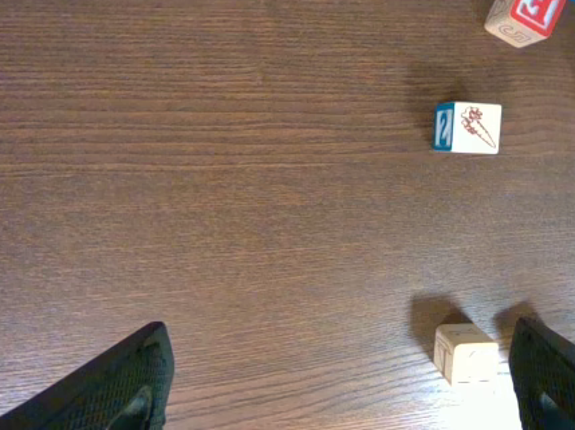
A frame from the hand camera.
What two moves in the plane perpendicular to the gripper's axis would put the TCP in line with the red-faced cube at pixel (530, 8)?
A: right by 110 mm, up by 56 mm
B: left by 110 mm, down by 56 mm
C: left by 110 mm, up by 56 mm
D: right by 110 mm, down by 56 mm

A

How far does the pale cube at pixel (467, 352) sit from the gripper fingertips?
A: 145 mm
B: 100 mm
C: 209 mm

C

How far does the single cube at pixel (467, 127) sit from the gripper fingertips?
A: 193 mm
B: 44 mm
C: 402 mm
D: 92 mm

A

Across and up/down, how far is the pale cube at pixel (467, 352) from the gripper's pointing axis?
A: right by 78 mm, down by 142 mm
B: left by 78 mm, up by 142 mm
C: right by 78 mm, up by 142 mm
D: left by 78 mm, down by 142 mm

A

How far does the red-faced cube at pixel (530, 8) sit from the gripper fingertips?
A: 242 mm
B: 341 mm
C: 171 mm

A

